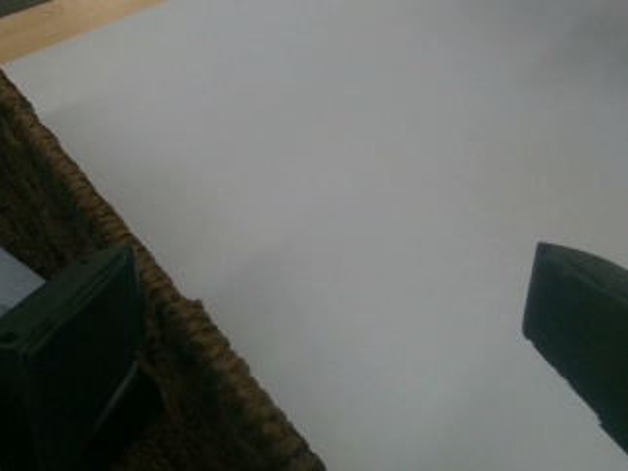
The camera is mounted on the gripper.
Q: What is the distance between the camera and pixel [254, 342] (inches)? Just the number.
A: 8.3
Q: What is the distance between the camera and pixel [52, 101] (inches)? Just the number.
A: 11.3
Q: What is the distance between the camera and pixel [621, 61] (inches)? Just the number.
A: 15.3
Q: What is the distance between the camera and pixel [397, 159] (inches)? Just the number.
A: 11.5
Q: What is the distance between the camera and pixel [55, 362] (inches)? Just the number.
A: 2.4
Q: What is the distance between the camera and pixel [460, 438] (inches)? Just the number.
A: 7.9
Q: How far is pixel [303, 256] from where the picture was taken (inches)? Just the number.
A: 9.5
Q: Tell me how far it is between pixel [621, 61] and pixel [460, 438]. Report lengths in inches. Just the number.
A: 14.6
